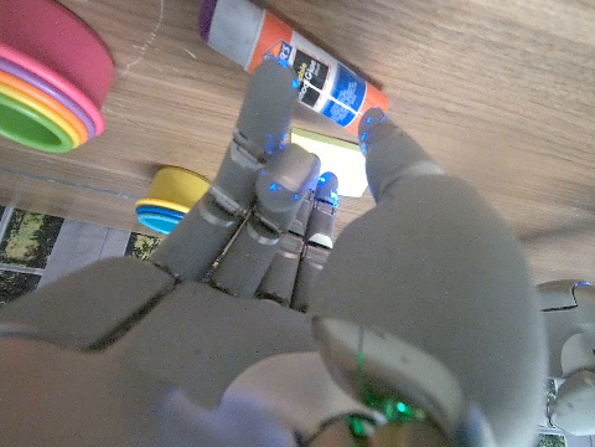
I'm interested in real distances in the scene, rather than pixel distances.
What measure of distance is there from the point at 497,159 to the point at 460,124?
51 millimetres

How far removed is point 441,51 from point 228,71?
12.6 cm

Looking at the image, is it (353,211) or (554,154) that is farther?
(353,211)

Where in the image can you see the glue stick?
(293,68)

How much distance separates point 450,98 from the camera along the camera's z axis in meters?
0.16

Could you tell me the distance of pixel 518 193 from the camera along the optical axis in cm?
22.9

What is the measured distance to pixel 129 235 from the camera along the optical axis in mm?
692

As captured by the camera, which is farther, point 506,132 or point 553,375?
point 553,375

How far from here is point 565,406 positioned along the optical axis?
23.6 cm

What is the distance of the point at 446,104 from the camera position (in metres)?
0.17

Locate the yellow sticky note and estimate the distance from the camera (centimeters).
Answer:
[331,158], 23.5 centimeters

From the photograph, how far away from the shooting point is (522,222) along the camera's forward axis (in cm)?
27.3

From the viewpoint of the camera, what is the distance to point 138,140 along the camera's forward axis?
0.29 m

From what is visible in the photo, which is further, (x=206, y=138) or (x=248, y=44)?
(x=206, y=138)

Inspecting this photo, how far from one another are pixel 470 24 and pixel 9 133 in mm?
258

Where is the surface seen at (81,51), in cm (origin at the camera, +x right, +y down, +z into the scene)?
(-12.0, -8.9, 17.1)

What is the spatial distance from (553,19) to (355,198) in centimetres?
20.3

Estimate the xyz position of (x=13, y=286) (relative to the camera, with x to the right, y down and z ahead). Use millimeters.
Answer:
(-609, 127, 658)

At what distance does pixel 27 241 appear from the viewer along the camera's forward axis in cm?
68.7
